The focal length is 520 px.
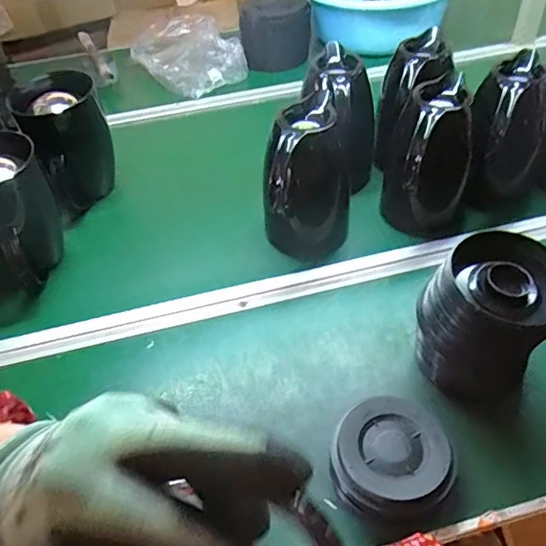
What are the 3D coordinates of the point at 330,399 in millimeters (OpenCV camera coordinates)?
(68, 149, 615)

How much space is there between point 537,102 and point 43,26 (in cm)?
144.3

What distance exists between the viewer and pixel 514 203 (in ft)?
2.773

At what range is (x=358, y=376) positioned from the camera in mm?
635

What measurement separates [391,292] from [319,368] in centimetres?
16.3

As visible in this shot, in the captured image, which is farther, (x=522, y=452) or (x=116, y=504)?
(x=522, y=452)

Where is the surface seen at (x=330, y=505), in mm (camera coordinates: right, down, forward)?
(59, 237, 531)

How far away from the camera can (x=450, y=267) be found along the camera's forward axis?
1.827 feet

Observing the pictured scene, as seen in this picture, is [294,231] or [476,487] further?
[294,231]

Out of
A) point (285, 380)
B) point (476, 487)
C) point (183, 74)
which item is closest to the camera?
point (476, 487)

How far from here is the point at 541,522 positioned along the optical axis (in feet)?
2.672

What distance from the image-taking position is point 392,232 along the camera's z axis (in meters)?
0.813

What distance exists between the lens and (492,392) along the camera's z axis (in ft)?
1.935

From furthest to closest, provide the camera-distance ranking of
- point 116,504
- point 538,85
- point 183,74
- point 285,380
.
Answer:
point 183,74
point 538,85
point 285,380
point 116,504

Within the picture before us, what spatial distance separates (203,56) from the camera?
114.2 centimetres

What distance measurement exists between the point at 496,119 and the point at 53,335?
0.665m

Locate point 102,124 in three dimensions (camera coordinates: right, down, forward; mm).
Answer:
(-267, -232, 814)

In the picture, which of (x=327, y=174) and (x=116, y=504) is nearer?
(x=116, y=504)

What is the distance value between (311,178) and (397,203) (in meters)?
0.142

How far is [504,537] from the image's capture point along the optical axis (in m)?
0.523

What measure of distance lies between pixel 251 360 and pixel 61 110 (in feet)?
1.578

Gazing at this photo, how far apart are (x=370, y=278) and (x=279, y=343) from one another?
17.1cm

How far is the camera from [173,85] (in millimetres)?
1128
